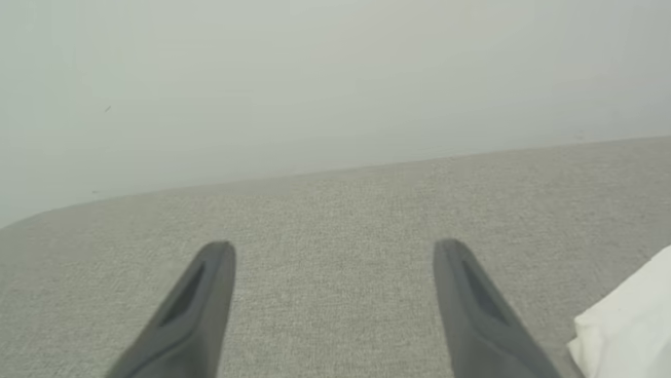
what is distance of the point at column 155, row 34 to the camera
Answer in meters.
0.606 meters
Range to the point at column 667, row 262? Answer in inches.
9.4 inches
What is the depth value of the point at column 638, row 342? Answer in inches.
8.4 inches
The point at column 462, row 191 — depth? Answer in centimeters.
39.6 centimeters
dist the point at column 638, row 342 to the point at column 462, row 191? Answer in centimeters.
19.8 centimeters
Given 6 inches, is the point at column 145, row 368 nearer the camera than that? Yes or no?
yes
